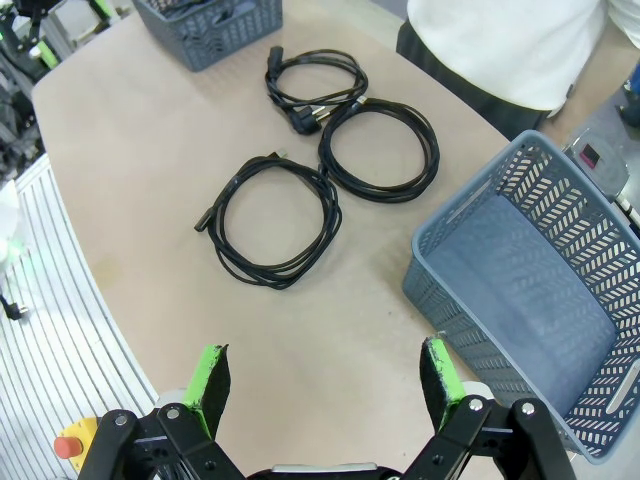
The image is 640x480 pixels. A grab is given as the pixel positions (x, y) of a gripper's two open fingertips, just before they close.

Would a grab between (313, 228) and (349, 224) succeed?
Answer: Yes

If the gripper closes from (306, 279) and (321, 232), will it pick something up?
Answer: No

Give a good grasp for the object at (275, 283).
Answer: [[308, 237], [336, 254]]

